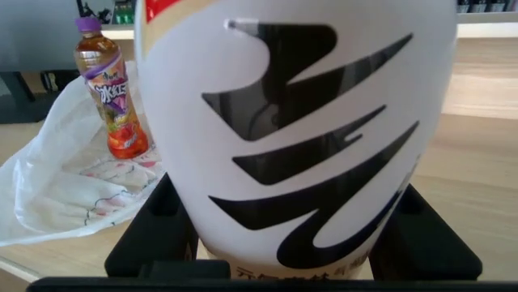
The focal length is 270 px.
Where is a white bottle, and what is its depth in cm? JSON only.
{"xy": [299, 139], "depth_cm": 5.2}
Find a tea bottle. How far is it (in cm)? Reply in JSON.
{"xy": [108, 92], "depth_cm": 40.0}
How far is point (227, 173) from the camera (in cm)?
5.9
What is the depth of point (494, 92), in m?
0.454
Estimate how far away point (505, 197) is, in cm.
32.2
